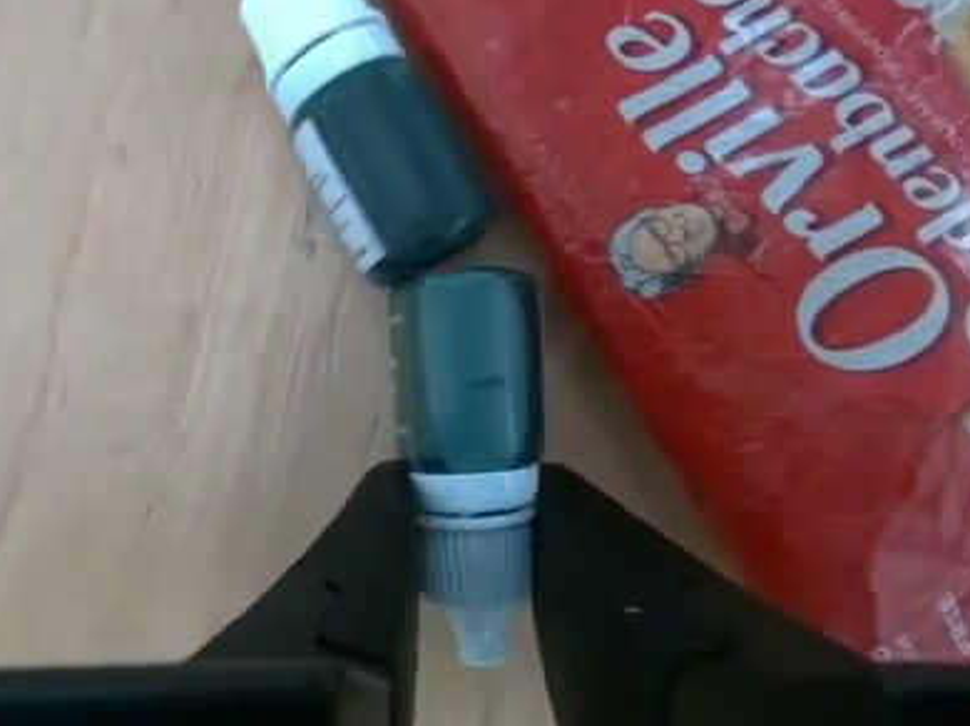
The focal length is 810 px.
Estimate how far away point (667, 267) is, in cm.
9.3
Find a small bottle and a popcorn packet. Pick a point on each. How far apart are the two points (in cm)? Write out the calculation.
Small bottle: pixel (381, 147), depth: about 9.2 cm
Popcorn packet: pixel (819, 98), depth: about 9.4 cm
Difference in the image plane: about 5.2 cm
Depth difference = 9.4 - 9.2 = 0.2 cm
Straight-line distance = sqrt(difference in the image plane^2 + depth difference^2) = sqrt(5.2^2 + 0.2^2) = 5.2 cm
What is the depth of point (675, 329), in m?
0.093
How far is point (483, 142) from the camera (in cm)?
9.9
